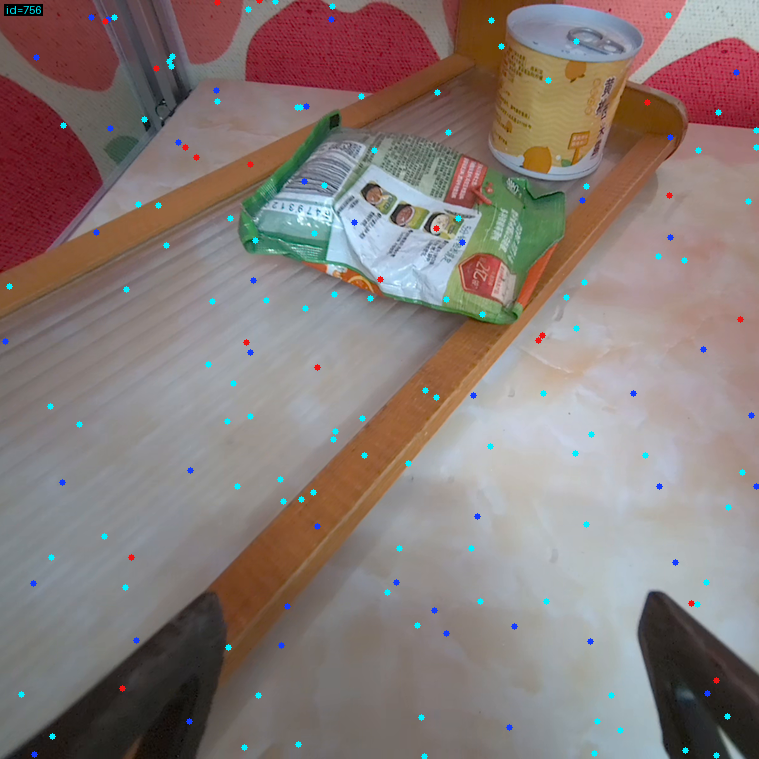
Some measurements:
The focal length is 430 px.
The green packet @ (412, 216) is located 0.164 m from the end effector's fingertips.
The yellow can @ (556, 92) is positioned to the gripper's right.
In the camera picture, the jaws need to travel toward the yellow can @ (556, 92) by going up.
